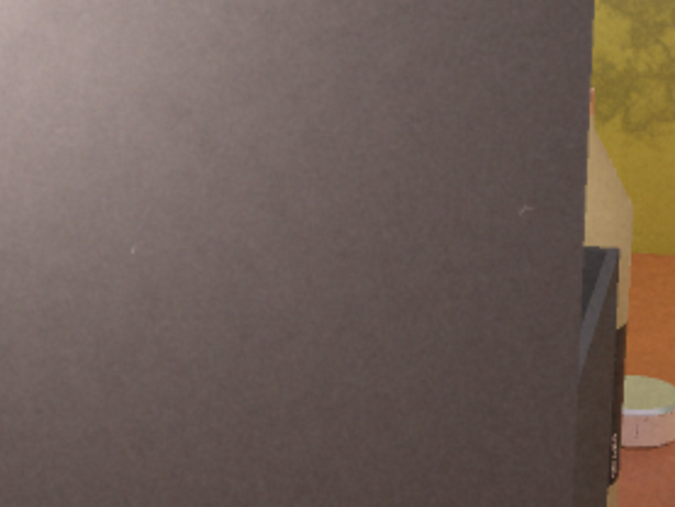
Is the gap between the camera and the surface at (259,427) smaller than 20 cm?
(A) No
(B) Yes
(A) No
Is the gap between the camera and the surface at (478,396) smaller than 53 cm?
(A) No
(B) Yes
(B) Yes
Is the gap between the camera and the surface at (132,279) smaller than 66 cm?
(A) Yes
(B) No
(A) Yes
